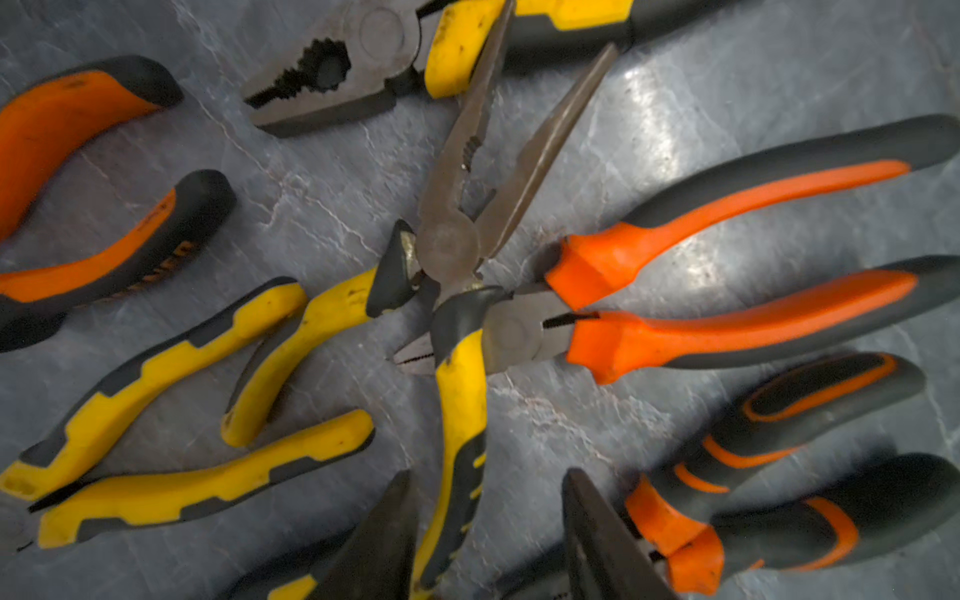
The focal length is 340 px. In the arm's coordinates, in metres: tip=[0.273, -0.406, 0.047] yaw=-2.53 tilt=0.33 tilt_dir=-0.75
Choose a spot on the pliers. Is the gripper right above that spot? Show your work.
Pliers: at (105, 92)
Going straight down, the gripper lands at: (485, 480)
Gap right in the picture ≈ -0.110 m
Gap up in the picture ≈ 0.105 m
Picture right, in the arm's axes = (cos(yaw), sin(yaw)) = (cos(-2.53), sin(-2.53)) = (-0.819, -0.574)
Picture up, in the arm's axes = (-sin(yaw), cos(yaw)) = (0.574, -0.819)
Move = gap right * picture right + gap up * picture up = -0.110 * (-0.819, -0.574) + 0.105 * (0.574, -0.819) = (0.150, -0.023) m
Goal = tip + move = (0.273, -0.406) + (0.150, -0.023) = (0.423, -0.429) m
Distance to move = sqrt(0.150^2 + (-0.023)^2) = 0.152 m
Lined up (within 0.02 m)? 0.152 >= 0.02, so no
